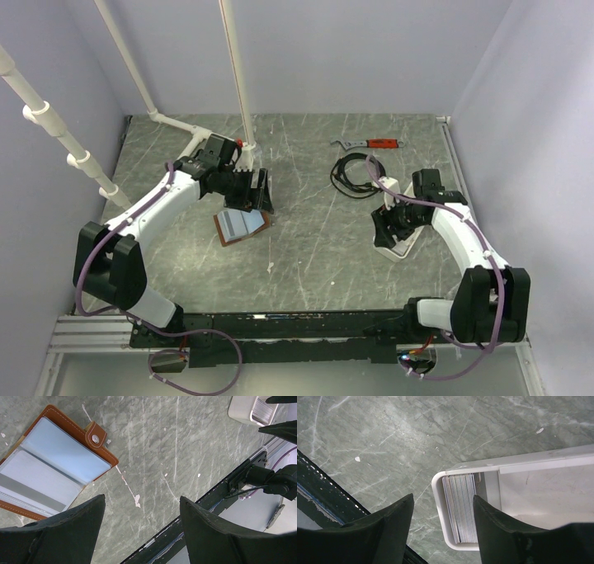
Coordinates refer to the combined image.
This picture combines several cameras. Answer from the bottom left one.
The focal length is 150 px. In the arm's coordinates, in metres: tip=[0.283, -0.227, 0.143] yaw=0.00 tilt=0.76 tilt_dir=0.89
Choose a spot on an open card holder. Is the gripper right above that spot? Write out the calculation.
Open card holder: pixel (52, 473)
Going straight down, the gripper lands at: (104, 469)
Gap right in the picture: about -0.075 m
Gap up in the picture: about 0.008 m (measured parallel to the ground, though from here the point appears below the landing spot)
Picture right, in the arm's axes = (cos(yaw), sin(yaw)) = (cos(0.00), sin(0.00)) = (1.000, 0.000)
Picture up, in the arm's axes = (-sin(yaw), cos(yaw)) = (0.000, 1.000)
Move = gap right * picture right + gap up * picture up = -0.075 * (1.000, 0.000) + 0.008 * (0.000, 1.000) = (-0.075, 0.008) m
New position = tip + move = (0.283, -0.227) + (-0.075, 0.008) = (0.208, -0.219) m
Length of the move = sqrt((-0.075)^2 + 0.008^2) = 0.075 m
Lined up (within 0.02 m)? 0.075 >= 0.02, so no
